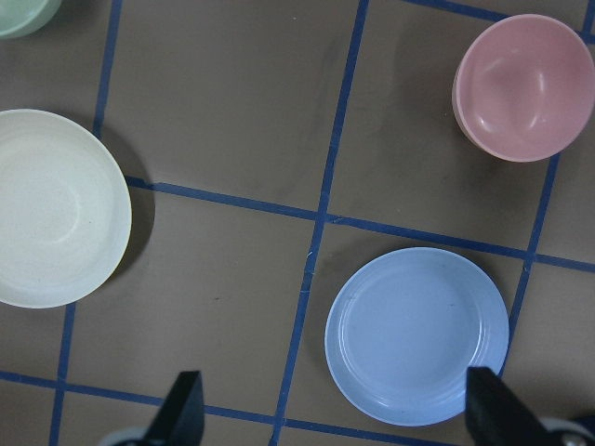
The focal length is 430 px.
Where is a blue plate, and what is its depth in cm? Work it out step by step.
Position in the image: (418, 316)
Edge pixels: (352, 403), (477, 267)
Size in the image = √((477 − 352)² + (403 − 267)²) = 185 px
Actual size ≈ 20.2 cm
Distance = focal length × actual size / size in the image = 430 × 20.2 / 185 = 47.0 cm
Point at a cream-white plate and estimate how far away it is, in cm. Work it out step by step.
Position in the image: (65, 199)
Edge pixels: (65, 118), (65, 303)
Size in the image = 303 − 118 = 185 px
Actual size ≈ 18.8 cm
Distance = focal length × actual size / size in the image = 430 × 18.8 / 185 = 43.7 cm
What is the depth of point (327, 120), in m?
0.459
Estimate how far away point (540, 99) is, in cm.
44.7
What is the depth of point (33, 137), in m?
0.438
